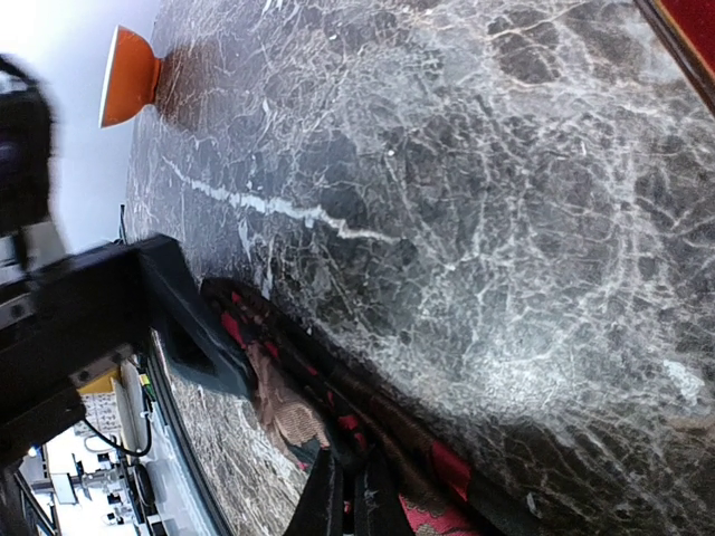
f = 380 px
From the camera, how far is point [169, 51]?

0.305 m

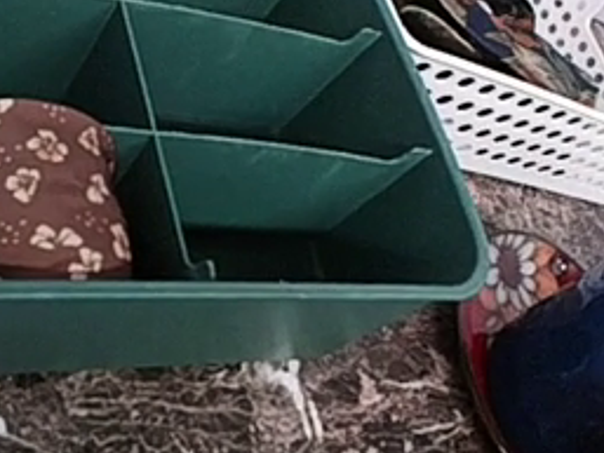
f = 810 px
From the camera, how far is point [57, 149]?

0.212 m

